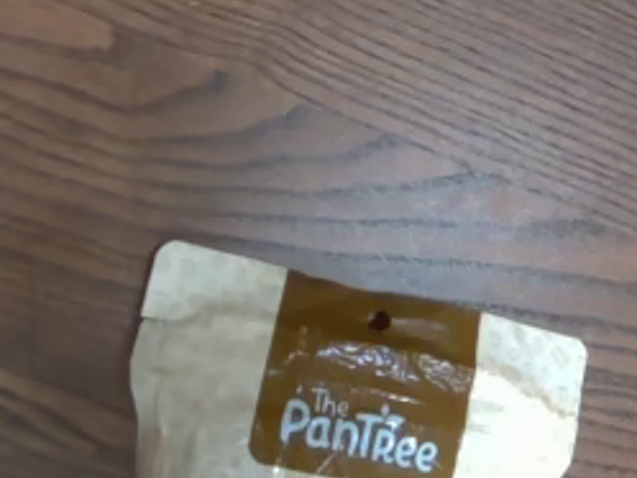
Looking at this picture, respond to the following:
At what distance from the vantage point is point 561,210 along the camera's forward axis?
30.6 cm

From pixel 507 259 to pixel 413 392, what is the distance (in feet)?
0.214

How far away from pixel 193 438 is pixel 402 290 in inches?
3.58

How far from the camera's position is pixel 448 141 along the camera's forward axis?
11.86 inches

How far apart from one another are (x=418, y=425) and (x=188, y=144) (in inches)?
4.87

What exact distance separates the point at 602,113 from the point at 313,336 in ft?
0.448

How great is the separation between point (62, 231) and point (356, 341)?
4.21 inches

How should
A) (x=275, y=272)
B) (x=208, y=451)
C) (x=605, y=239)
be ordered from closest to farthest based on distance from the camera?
(x=208, y=451), (x=275, y=272), (x=605, y=239)

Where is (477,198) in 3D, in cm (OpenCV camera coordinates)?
(5.8, -1.4, 30.2)

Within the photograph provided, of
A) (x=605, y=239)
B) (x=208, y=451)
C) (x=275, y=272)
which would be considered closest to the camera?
(x=208, y=451)

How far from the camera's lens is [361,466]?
10.37 inches

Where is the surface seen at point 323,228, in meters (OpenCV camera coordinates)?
(0.002, -0.003, 0.295)

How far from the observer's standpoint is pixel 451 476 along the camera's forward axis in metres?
0.272

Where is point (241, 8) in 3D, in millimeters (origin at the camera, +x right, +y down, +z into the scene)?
(-26, -79, 294)

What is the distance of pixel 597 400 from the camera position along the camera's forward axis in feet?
1.004

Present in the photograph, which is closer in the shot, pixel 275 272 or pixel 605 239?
pixel 275 272

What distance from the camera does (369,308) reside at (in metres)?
0.283

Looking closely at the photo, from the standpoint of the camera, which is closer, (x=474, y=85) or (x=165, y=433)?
(x=165, y=433)

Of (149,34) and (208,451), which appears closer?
(208,451)

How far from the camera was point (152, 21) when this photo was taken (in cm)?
29.1

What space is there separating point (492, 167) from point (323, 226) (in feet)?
0.214

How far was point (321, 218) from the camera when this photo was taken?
0.295 metres

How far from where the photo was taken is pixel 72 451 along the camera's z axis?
0.933 ft
